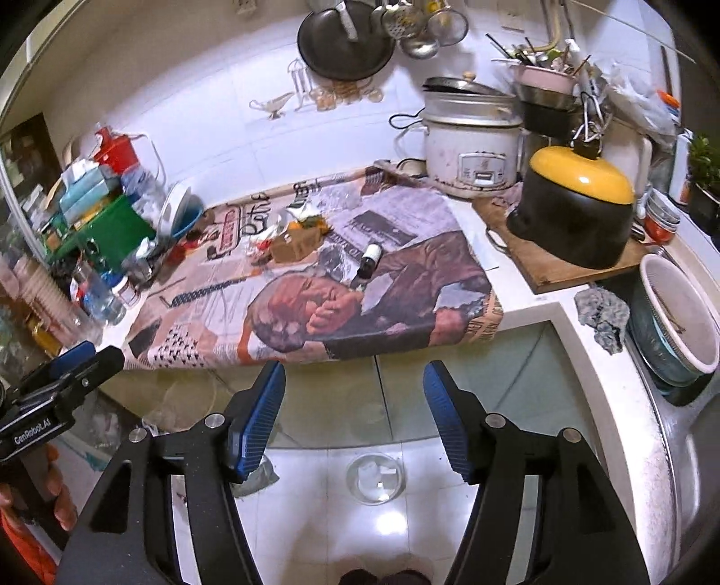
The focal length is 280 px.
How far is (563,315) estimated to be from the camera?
33.8 cm

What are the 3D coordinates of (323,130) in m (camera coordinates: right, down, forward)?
(-0.078, -0.461, 0.669)

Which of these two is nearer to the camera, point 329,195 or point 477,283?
point 477,283

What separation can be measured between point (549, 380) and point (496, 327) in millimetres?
202

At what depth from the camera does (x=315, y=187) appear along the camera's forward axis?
770mm

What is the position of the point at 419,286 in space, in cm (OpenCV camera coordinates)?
(10.6, -1.6, 42.7)

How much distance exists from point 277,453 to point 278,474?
95 millimetres

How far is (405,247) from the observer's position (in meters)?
0.504

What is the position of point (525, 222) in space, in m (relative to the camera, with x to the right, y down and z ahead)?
(0.321, -0.139, 0.430)

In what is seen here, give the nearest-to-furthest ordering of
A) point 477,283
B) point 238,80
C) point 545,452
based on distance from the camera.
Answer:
point 545,452
point 477,283
point 238,80

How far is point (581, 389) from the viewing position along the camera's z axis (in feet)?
0.995

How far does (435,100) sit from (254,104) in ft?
1.571

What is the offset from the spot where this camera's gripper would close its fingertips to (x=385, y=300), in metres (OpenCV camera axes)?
(0.050, -0.031, 0.293)

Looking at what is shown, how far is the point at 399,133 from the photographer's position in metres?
0.678

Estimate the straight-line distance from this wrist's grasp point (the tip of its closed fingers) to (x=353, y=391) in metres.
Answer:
0.451

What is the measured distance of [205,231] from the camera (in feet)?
2.471

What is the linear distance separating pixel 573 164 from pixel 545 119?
1.028ft

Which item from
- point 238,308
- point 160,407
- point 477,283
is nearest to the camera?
point 477,283

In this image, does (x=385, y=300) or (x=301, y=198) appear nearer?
(x=385, y=300)

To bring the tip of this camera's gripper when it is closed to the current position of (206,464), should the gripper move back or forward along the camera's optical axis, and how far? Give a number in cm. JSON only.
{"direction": "back", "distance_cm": 7.2}

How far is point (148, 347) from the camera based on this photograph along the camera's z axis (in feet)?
1.474

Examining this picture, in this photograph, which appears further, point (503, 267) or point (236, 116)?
point (236, 116)

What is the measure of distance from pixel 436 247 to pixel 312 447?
84.7 cm

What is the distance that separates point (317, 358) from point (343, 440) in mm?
594

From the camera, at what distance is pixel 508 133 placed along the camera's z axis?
0.441m

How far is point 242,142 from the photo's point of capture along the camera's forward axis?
67.2cm

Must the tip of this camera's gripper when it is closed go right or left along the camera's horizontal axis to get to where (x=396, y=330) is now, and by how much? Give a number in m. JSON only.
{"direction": "right", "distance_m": 0.061}
